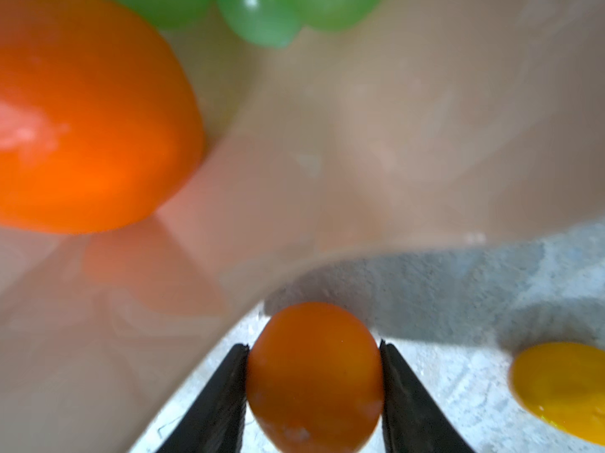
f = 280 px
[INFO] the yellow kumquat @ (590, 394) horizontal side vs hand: right
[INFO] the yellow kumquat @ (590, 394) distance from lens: 7.8 centimetres
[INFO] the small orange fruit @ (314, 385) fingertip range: 2.2 centimetres
